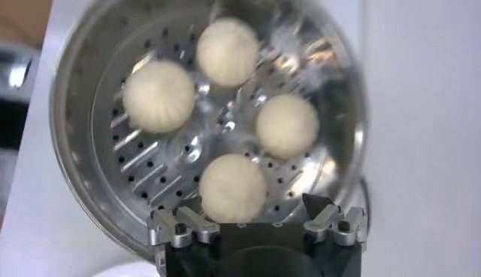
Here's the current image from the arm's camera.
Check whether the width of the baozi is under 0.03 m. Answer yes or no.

no

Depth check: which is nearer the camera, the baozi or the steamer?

the steamer

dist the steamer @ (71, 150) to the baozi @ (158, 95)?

0.089 m

